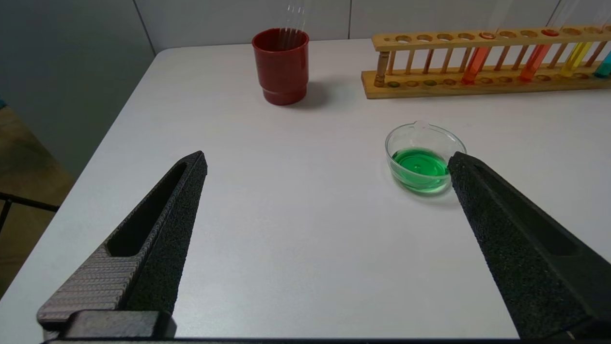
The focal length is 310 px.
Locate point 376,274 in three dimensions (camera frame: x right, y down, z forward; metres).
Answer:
(0.067, 0.097, 0.296)

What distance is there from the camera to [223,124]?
1.513ft

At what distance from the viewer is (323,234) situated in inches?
12.91

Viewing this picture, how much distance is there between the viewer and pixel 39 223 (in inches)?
51.54

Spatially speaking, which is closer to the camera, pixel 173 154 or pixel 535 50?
pixel 173 154

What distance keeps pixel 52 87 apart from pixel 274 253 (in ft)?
2.46

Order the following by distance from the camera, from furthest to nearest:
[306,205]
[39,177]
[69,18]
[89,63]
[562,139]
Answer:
[39,177], [89,63], [69,18], [562,139], [306,205]

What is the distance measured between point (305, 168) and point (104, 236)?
239 millimetres

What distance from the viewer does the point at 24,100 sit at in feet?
2.44

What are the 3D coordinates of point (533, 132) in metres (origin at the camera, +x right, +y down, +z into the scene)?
(0.312, -0.054, 0.427)

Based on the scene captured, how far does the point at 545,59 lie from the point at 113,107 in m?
0.93

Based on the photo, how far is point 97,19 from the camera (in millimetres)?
600

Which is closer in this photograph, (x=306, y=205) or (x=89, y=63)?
(x=306, y=205)

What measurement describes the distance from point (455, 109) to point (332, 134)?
0.19 meters

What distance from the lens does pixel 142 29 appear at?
2.024 feet

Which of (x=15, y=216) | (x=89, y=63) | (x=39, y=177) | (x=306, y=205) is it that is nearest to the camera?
(x=306, y=205)

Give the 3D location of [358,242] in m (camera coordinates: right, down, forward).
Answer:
(0.054, 0.072, 0.320)

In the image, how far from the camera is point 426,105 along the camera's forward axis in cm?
47.8

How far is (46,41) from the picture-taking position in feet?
2.08

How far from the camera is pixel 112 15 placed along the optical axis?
0.60 meters

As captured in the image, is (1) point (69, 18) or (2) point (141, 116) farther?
(1) point (69, 18)

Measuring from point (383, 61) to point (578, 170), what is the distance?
280 millimetres

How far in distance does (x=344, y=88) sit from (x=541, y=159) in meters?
0.29
